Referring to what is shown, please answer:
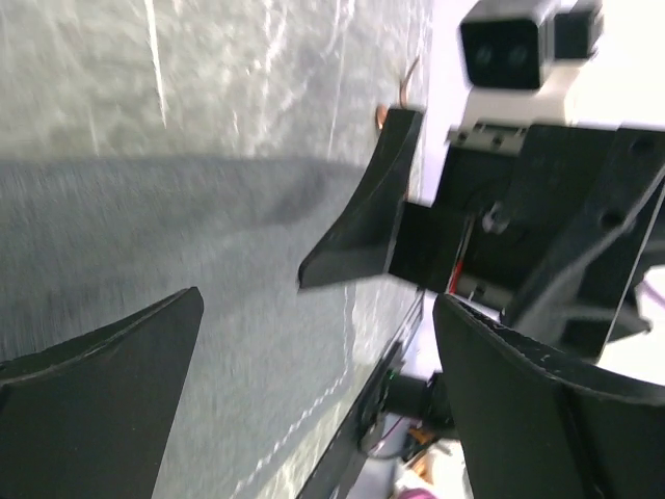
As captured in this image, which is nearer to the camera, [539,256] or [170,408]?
[170,408]

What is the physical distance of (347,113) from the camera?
1.230 ft

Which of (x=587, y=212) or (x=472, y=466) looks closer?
(x=472, y=466)

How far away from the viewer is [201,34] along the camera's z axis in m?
0.197

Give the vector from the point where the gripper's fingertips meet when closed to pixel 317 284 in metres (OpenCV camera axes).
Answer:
(-0.001, -0.002, 0.047)

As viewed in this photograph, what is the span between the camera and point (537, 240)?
0.674ft

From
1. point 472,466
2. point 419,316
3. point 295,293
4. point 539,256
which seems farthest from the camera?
point 419,316

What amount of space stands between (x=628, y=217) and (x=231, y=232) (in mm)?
190

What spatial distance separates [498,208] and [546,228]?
0.030m

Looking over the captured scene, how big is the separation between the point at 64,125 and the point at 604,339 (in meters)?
0.229

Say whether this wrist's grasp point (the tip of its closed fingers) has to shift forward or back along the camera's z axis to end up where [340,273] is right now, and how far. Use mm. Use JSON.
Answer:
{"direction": "forward", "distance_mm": 58}

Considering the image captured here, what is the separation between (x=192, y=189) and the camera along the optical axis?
20.4 cm

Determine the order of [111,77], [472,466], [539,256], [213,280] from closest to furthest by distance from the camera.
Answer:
[472,466]
[111,77]
[539,256]
[213,280]

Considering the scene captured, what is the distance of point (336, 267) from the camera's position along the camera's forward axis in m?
0.203

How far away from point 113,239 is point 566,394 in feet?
0.538

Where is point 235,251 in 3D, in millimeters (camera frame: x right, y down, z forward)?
(-57, -1, 241)

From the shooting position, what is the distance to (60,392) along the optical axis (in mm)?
74

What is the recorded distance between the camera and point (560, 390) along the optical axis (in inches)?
2.60

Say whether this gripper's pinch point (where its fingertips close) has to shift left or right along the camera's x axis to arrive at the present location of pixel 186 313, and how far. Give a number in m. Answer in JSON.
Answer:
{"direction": "left", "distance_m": 0.042}

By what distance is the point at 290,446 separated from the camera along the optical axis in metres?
0.348

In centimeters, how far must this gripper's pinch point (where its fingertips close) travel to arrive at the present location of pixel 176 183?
9.5

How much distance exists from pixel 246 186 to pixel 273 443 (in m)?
0.204

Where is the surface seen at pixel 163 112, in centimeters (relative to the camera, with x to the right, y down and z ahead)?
(-7.5, -6.3, 18.2)

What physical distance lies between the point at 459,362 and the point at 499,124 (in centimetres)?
15.4

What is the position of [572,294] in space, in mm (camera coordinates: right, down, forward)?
(100, 18, 167)

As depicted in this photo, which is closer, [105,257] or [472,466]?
[472,466]

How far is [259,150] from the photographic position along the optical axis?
0.253m
